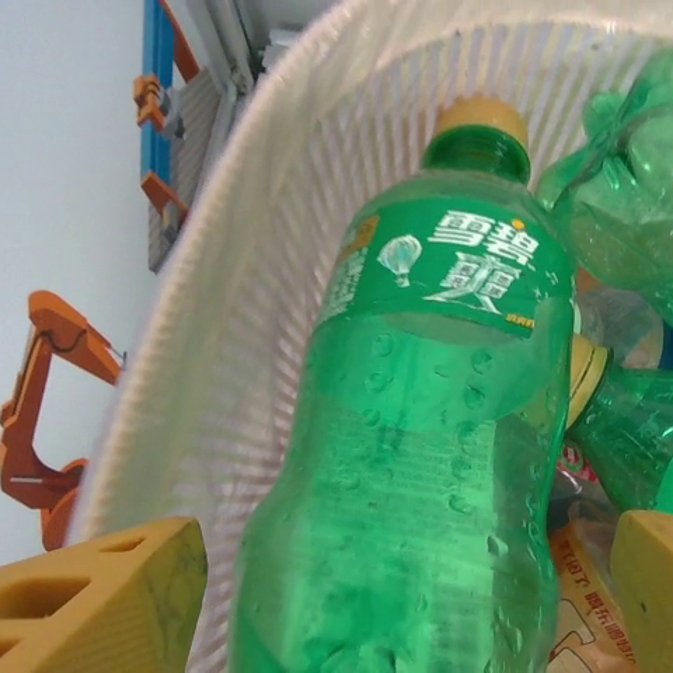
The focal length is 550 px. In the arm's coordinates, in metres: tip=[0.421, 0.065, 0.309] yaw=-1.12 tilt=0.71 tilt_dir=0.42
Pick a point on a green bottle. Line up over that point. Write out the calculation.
Green bottle: at (418, 421)
Spot straight below the gripper: (408, 539)
Offset right in the picture ≈ 0.002 m
Offset up in the picture ≈ 0.021 m
Picture right, in the arm's axes = (cos(yaw), sin(yaw)) = (cos(-1.12), sin(-1.12)) = (0.436, -0.900)
Picture up, in the arm's axes = (-sin(yaw), cos(yaw)) = (0.900, 0.436)
Move = offset right · picture right + offset up · picture up = 0.002 · (0.436, -0.900) + 0.021 · (0.900, 0.436) = (0.020, 0.007) m
Target = tip + move = (0.421, 0.065) + (0.020, 0.007) = (0.441, 0.072) m
Distance to move = √(0.020² + 0.007²) = 0.021 m
Lined up before the move (within 0.02 m)? 0.021 ≥ 0.02, so no
